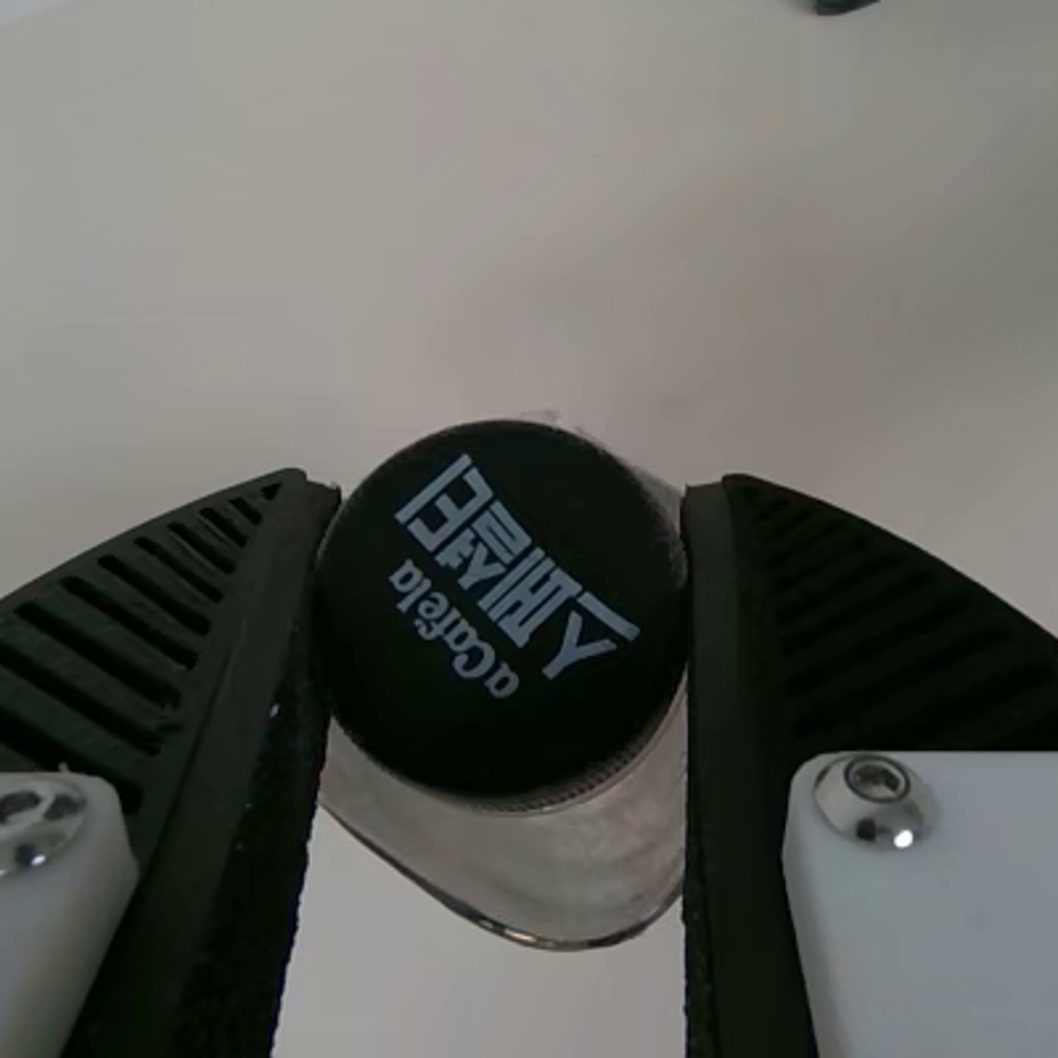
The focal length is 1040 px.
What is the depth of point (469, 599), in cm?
10.7
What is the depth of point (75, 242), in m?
0.351
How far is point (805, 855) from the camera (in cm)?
6.6
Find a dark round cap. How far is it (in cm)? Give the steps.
Location: (506, 562)
Endpoints: (501, 421), (501, 797)
Size in pixels = 797 - 421 = 376 px
Actual size ≈ 3.9 cm
Distance from the camera = focal length * actual size / size in pixels = 1040 * 3.9 / 376 = 10.8 cm
